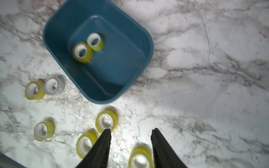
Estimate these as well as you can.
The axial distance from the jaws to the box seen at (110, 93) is 13.7 cm.
